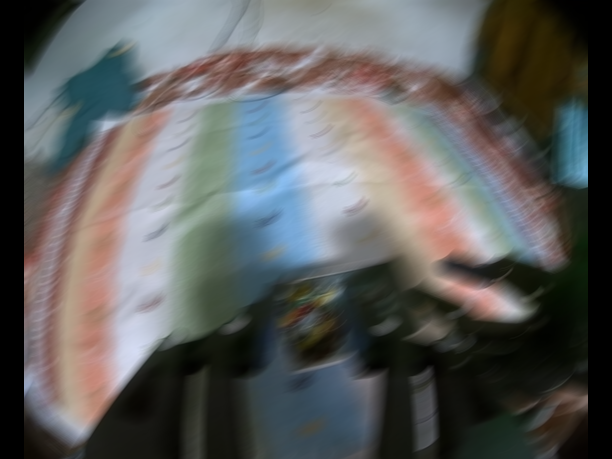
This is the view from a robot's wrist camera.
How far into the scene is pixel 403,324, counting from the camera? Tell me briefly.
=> Estimated at 21.8 centimetres.
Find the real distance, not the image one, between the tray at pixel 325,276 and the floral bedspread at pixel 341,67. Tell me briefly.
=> 82.8 centimetres or so.
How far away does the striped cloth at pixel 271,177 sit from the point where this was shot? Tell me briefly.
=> The camera is 36.6 centimetres from the striped cloth at pixel 271,177.
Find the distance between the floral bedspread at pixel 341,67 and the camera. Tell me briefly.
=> 66.5 centimetres.
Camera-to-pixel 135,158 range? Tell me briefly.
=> Somewhere near 36.6 centimetres.
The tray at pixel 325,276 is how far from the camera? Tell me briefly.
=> 23.2 centimetres from the camera.
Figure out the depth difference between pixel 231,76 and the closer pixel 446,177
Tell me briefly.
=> Roughly 14.9 centimetres farther from the camera.
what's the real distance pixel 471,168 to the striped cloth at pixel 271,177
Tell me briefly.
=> My estimate is 56.8 centimetres.
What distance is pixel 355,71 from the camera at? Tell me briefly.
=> Maybe 67.0 centimetres.
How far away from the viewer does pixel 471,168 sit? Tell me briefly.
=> The depth is 48.9 centimetres.
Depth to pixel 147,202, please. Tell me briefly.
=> Looks like 30.8 centimetres.
